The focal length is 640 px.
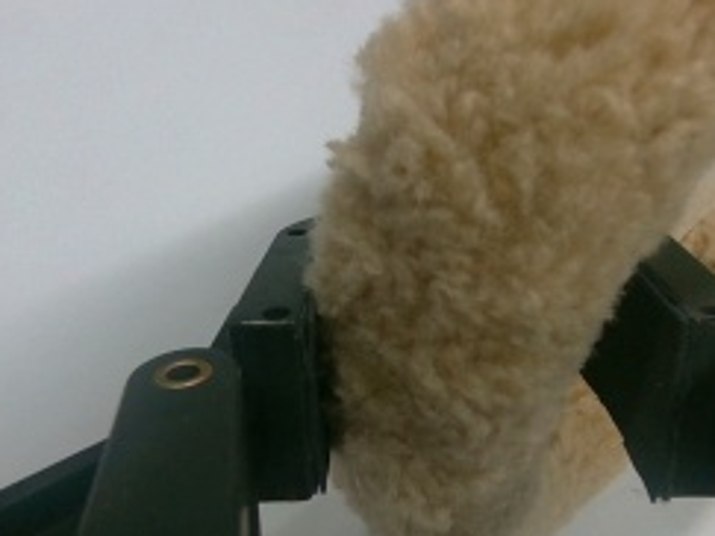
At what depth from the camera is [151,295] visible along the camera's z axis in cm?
15.8

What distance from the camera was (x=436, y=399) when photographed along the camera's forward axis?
8.1cm

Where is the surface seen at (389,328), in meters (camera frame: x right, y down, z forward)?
(0.004, 0.008, 0.083)

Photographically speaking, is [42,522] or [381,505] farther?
[381,505]

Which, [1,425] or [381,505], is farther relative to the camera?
[1,425]

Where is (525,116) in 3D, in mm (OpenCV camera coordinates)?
(18, -16, 69)

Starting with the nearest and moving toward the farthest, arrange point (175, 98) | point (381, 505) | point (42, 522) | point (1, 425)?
point (42, 522) < point (381, 505) < point (1, 425) < point (175, 98)

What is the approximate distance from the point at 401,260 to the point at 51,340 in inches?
4.01

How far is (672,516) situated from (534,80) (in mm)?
126

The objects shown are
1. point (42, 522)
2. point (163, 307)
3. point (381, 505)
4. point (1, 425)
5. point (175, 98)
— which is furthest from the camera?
point (175, 98)

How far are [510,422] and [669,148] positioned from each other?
3.8 cm

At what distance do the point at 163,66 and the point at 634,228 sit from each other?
167mm

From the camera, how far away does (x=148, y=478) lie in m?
0.06

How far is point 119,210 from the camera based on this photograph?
17.0 cm

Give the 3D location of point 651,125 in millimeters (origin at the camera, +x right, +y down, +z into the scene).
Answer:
(32, -15, 66)

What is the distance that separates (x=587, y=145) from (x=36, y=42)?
18.2cm

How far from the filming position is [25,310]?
15.1 cm

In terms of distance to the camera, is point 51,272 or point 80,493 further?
point 51,272

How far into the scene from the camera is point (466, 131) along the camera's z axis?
0.07 meters

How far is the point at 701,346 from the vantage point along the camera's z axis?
76 mm

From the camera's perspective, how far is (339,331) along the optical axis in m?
0.09

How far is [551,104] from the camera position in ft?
0.22
